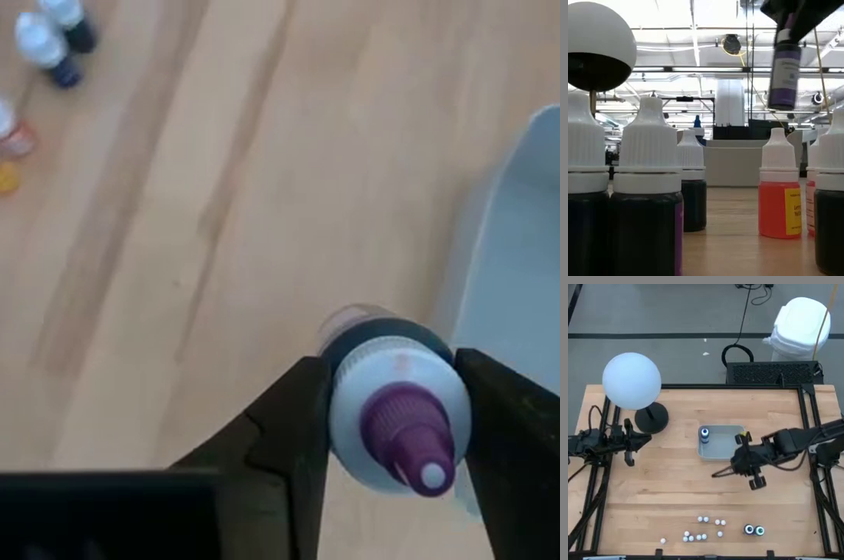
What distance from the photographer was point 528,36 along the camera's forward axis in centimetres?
30.5

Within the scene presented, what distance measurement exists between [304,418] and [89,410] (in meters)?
0.227

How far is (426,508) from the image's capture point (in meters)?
0.275

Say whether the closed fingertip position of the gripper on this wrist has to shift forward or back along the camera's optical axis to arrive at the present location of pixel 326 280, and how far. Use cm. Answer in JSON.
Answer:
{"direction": "forward", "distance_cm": 17.7}

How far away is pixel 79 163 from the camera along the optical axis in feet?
0.931

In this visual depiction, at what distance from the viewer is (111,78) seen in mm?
289

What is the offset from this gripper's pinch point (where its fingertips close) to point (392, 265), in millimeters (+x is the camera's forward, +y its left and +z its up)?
(180, -42, 28)

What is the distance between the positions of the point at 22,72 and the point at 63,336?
144 mm

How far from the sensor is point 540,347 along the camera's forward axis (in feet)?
0.935

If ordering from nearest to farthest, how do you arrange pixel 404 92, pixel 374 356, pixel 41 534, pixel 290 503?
1. pixel 41 534
2. pixel 290 503
3. pixel 374 356
4. pixel 404 92

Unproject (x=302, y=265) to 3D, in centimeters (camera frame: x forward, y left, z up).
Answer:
(28.4, -1.4, 0.8)

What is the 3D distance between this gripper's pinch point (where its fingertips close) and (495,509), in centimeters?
3.5

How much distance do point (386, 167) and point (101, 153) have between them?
0.159m

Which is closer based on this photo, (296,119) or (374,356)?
(374,356)

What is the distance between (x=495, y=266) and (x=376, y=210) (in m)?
0.080

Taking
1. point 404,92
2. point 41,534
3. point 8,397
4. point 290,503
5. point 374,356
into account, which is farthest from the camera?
point 404,92

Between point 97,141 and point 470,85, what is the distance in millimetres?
222

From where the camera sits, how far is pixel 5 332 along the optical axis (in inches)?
10.78

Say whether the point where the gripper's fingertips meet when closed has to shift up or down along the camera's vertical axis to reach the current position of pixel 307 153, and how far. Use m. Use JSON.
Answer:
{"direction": "up", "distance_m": 0.092}

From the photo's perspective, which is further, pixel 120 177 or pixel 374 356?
pixel 120 177

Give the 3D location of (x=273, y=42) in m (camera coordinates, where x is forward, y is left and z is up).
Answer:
(0.296, 0.003, 0.139)

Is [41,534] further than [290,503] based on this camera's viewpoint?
No

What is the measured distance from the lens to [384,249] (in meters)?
0.288

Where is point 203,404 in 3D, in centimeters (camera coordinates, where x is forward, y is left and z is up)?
(27.5, 4.0, -6.6)

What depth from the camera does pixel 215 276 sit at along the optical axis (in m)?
0.281

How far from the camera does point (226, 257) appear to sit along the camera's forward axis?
11.13 inches

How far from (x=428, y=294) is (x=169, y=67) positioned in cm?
19.6
